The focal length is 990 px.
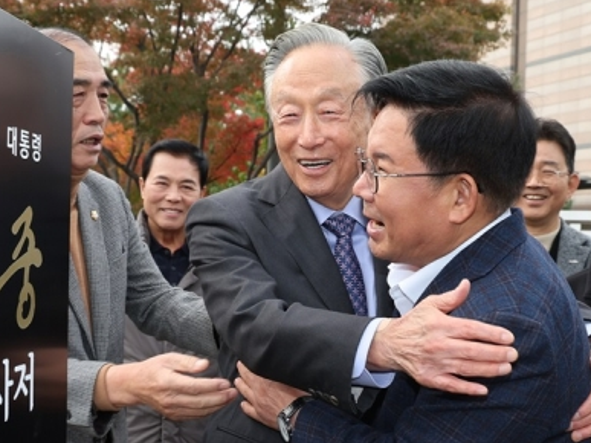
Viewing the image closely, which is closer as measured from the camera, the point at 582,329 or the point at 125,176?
the point at 582,329

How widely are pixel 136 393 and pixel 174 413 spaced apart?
0.11m

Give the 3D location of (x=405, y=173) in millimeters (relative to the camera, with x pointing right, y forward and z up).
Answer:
(195, 1784, 84)

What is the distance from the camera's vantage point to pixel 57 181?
1.72m

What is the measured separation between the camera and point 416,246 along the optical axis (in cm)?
182

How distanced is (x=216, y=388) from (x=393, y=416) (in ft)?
1.12

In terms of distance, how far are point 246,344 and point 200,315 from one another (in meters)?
0.75

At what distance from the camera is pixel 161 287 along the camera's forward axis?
2764 mm

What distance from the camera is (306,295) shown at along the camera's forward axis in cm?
214

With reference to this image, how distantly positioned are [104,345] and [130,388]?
0.50m

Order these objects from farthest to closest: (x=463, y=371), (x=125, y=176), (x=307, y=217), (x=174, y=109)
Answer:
(x=125, y=176)
(x=174, y=109)
(x=307, y=217)
(x=463, y=371)

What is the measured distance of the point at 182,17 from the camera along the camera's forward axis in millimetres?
9789

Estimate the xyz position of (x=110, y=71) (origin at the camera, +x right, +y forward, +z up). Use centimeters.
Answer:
(-186, 1010, 150)

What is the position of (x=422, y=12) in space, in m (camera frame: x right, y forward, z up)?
(1.39, 11.21, 2.27)

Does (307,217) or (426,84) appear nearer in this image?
(426,84)

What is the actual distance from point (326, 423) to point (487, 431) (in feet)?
1.04

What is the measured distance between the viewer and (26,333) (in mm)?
1588

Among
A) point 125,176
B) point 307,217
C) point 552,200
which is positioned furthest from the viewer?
point 125,176

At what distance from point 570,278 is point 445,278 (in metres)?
1.37

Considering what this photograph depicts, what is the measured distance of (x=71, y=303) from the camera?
7.76ft

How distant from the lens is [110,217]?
103 inches

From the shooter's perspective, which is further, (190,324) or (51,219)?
(190,324)

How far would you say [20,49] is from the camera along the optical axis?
1.51 m
